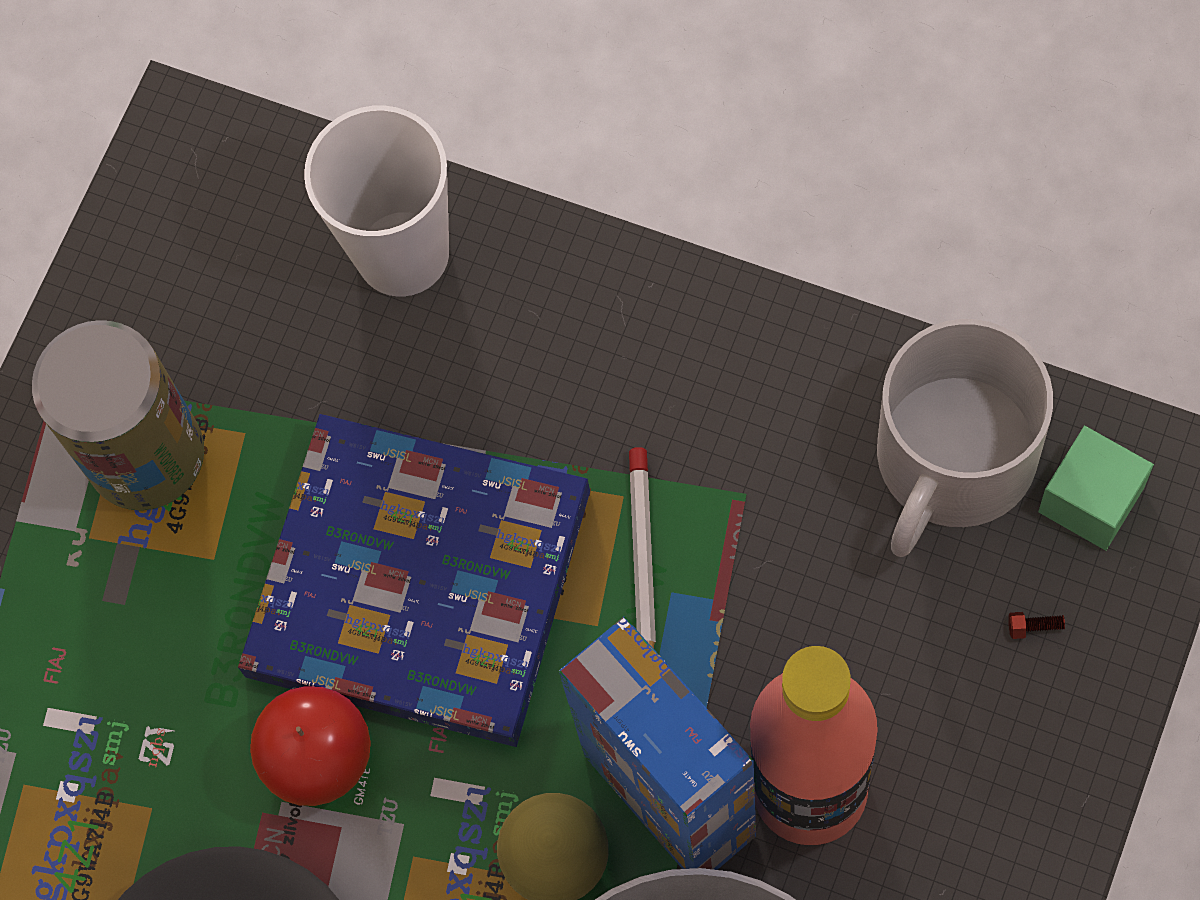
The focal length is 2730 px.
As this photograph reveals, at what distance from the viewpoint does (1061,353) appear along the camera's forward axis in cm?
244.8

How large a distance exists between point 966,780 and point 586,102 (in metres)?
1.261

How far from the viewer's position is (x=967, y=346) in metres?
1.438

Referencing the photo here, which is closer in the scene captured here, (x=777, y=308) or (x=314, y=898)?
(x=314, y=898)

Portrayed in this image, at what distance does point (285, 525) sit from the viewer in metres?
1.458

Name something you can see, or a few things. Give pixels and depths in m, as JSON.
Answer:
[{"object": "box", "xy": [661, 749], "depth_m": 1.245}, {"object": "bolt", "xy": [1032, 624], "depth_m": 1.431}]

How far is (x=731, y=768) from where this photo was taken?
48.84 inches

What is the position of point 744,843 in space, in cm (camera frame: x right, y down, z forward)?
(7.4, 20.2, 140.3)

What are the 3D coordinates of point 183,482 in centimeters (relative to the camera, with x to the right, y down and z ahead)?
(-22.5, 1.8, 147.8)

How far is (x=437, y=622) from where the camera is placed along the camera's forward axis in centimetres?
143.6

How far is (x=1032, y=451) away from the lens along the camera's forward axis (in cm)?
138.5

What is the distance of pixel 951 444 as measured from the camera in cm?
147.2

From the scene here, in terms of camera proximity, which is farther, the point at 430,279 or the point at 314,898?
the point at 430,279

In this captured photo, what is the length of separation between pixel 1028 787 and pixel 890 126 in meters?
1.215

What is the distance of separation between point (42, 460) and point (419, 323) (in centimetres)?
22.1

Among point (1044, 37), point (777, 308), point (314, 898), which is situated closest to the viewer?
point (314, 898)

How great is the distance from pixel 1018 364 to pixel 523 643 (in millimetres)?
297

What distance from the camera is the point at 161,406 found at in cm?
139.7
